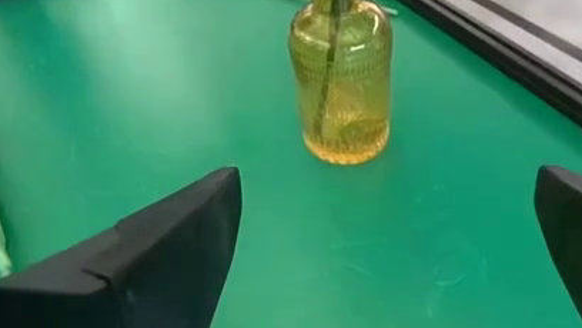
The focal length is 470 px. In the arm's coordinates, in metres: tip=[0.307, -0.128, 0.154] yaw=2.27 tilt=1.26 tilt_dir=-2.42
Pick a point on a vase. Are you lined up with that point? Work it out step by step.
Vase: at (341, 76)
Where the gripper would land if lowered vertically: below the picture
Error right in the picture ≈ -0.014 m
Error up in the picture ≈ 0.146 m
Picture right, in the arm's axes = (cos(yaw), sin(yaw)) = (cos(2.27), sin(2.27)) = (-0.644, 0.765)
Picture up, in the arm's axes = (-sin(yaw), cos(yaw)) = (-0.765, -0.644)
Move = error right · picture right + error up · picture up = -0.014 · (-0.644, 0.765) + 0.146 · (-0.765, -0.644) = (-0.103, -0.105) m
New position = tip + move = (0.307, -0.128) + (-0.103, -0.105) = (0.204, -0.233) m
Length of the move = √((-0.103)² + (-0.105)²) = 0.147 m
Lined up (within 0.02 m)? 0.147 ≥ 0.02, so no
